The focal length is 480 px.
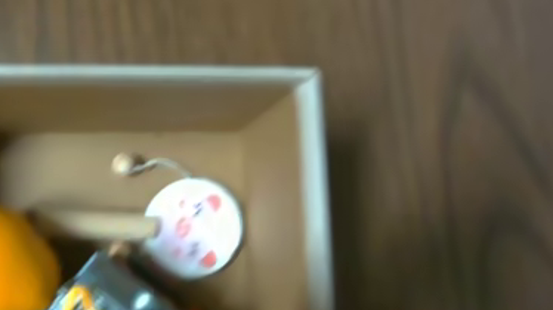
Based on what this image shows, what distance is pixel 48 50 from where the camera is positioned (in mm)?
241

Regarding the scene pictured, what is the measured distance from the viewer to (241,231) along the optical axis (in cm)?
24.8

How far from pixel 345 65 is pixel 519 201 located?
0.449 ft

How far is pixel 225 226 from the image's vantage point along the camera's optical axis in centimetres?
24.5

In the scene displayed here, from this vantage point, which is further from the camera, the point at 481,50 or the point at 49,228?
the point at 481,50

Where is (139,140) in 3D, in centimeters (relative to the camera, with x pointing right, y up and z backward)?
(-7.2, 0.8, -24.6)

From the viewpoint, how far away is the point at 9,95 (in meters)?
0.173

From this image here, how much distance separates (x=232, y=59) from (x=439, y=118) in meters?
0.130

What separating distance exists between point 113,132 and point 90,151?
0.051ft

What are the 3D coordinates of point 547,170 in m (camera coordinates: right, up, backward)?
(0.165, -0.011, -0.327)

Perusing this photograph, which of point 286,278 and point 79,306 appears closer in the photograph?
point 79,306

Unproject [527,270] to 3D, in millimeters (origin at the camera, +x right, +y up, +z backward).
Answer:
(150, -71, -313)

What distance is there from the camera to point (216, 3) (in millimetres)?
274

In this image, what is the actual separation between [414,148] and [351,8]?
3.57 inches

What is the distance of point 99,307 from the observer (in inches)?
6.41

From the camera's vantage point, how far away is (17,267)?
17.2cm

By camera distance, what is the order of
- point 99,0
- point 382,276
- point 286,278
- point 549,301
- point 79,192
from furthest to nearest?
point 549,301, point 382,276, point 99,0, point 79,192, point 286,278

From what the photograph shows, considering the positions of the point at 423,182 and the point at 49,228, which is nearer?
the point at 49,228

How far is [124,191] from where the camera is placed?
24.1cm

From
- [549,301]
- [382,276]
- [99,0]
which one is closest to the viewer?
[99,0]

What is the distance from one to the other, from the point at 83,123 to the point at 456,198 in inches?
8.59

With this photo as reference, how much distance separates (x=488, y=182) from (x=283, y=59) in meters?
0.146

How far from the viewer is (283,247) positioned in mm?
204
